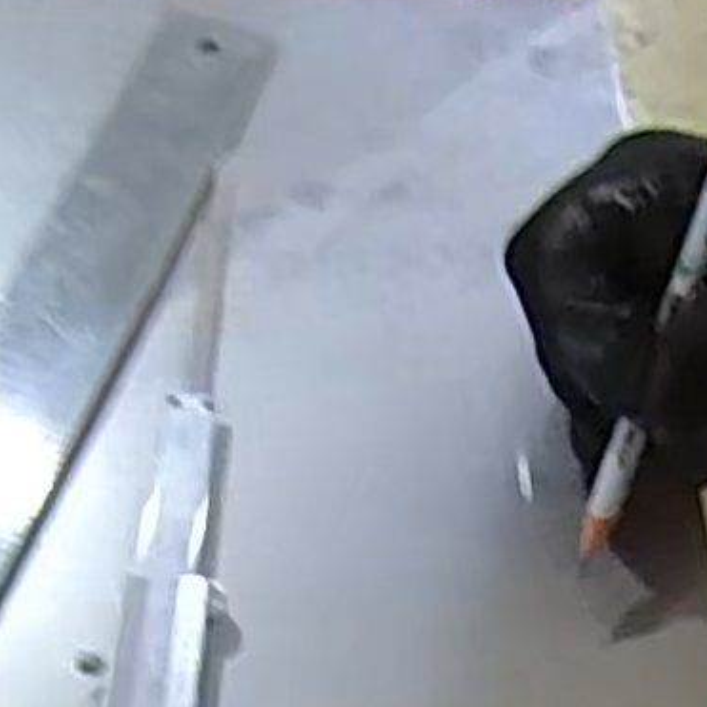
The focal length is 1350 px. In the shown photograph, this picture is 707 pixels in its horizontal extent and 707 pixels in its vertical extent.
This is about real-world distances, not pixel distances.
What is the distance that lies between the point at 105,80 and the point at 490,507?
20.4 cm

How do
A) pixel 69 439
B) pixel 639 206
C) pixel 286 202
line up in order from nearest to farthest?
1. pixel 639 206
2. pixel 69 439
3. pixel 286 202

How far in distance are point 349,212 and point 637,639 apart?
0.549 ft

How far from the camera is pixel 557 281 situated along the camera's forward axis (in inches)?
13.76

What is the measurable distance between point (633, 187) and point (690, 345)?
1.73 inches

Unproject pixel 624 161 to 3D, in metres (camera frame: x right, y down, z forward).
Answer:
(0.071, -0.051, 0.365)

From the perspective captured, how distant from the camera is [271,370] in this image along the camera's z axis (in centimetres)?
41.9

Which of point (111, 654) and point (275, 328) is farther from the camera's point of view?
point (275, 328)

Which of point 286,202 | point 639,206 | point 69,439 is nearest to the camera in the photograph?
point 639,206

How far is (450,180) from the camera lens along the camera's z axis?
46.8cm

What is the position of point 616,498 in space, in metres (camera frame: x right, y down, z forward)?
(0.069, 0.038, 0.360)

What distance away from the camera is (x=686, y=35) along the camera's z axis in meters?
1.669

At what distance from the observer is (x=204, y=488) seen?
0.393 m

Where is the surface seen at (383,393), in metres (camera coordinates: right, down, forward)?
(0.009, 0.012, 0.422)

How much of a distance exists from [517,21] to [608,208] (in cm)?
18.1

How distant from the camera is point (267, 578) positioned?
1.289 feet

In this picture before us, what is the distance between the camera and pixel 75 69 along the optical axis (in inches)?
18.65

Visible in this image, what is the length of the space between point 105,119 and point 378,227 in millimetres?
105

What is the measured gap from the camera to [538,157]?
477 mm

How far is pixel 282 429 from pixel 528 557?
0.083m

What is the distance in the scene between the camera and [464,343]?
430mm

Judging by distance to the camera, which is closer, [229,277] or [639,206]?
[639,206]
